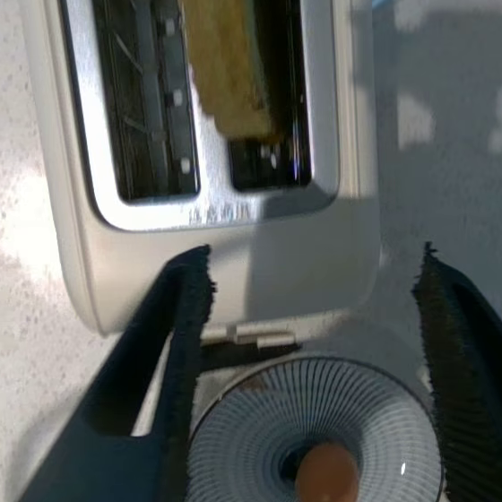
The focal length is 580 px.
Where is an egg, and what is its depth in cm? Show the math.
Position in the image: (327, 484)
Edge pixels: (295, 484), (359, 484)
Apparent span = 359 - 295 = 64 px
Physical span: about 4.0 cm
Distance = focal length * physical span / apparent span = 580 * 4.0 / 64 = 36.2 cm
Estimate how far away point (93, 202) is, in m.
0.203
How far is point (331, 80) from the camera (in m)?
0.192
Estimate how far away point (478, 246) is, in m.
0.408
